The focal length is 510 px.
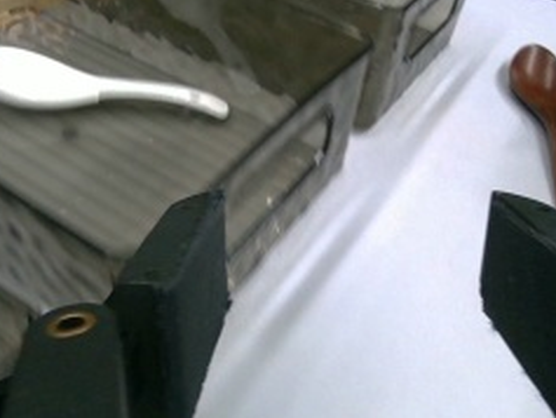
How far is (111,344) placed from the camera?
0.07 metres

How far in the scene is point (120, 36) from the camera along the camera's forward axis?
13.05 inches

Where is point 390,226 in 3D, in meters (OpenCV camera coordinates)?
(0.057, 0.009, 0.254)

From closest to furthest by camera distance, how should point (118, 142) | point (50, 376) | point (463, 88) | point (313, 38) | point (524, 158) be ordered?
point (50, 376) → point (313, 38) → point (118, 142) → point (524, 158) → point (463, 88)

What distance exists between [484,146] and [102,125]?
0.22 metres

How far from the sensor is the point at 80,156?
0.883 ft

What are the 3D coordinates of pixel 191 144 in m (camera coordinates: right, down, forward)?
(-0.047, -0.035, 0.281)

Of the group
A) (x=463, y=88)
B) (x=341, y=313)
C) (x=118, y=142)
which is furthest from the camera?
(x=463, y=88)

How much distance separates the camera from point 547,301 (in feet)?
0.25

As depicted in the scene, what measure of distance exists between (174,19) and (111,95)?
5.6cm

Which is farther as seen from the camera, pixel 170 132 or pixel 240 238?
pixel 170 132

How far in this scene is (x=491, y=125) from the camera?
0.32 metres

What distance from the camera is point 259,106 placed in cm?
29.8

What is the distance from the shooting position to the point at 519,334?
83 millimetres

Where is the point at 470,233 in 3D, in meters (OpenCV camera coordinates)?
(0.099, 0.013, 0.255)

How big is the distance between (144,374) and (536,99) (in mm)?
324

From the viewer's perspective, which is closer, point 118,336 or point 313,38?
point 118,336

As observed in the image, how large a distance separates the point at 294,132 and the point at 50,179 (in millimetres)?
135

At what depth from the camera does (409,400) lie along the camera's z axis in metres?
0.20

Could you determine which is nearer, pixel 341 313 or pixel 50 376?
pixel 50 376

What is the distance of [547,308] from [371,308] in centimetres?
14.9

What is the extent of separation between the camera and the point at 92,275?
0.504 ft

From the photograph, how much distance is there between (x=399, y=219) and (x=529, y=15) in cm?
28.6
